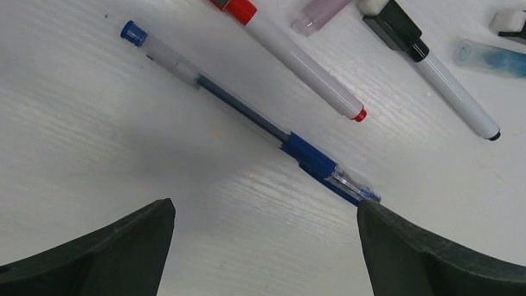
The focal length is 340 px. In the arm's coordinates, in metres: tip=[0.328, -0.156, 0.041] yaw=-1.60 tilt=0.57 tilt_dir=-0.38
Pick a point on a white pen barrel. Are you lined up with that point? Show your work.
White pen barrel: pixel (430, 66)
Spot straight below the gripper: (255, 182)
Error right in the picture ≈ 0.085 m
Error up in the picture ≈ 0.057 m
Picture right, in the arm's axes = (cos(yaw), sin(yaw)) = (cos(-1.60), sin(-1.60)) = (-0.029, -1.000)
Picture up, in the arm's axes = (-sin(yaw), cos(yaw)) = (1.000, -0.029)
Move = error right × picture right + error up × picture up = 0.085 × (-0.029, -1.000) + 0.057 × (1.000, -0.029) = (0.055, -0.087) m
New position = tip + move = (0.328, -0.156) + (0.055, -0.087) = (0.383, -0.243) m
Length of the move = √(0.055² + (-0.087)²) = 0.103 m
Lined up (within 0.02 m)? 0.103 ≥ 0.02, so no
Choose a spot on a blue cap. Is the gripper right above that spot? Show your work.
Blue cap: pixel (132, 33)
Spot straight below the gripper: (255, 182)
Error right in the picture ≈ -0.048 m
Error up in the picture ≈ 0.072 m
Picture right, in the arm's axes = (cos(yaw), sin(yaw)) = (cos(-1.60), sin(-1.60)) = (-0.029, -1.000)
Picture up, in the arm's axes = (-sin(yaw), cos(yaw)) = (1.000, -0.029)
Move = error right × picture right + error up × picture up = -0.048 × (-0.029, -1.000) + 0.072 × (1.000, -0.029) = (0.073, 0.046) m
New position = tip + move = (0.328, -0.156) + (0.073, 0.046) = (0.401, -0.110) m
Length of the move = √(0.073² + 0.046²) = 0.086 m
Lined up (within 0.02 m)? 0.086 ≥ 0.02, so no
